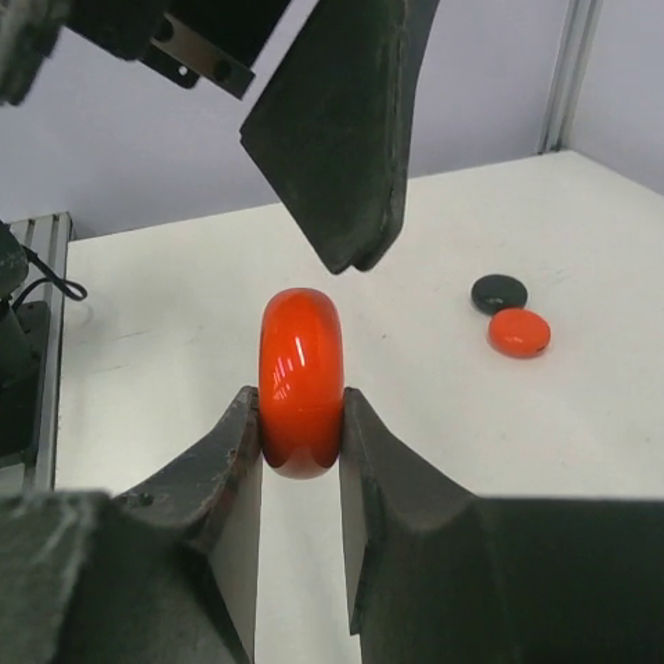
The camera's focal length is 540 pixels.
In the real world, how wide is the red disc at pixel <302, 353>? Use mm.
19 mm
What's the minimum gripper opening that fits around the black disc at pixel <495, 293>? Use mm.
49 mm
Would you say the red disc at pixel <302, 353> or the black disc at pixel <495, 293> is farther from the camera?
The black disc
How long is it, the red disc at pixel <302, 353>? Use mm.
46 mm
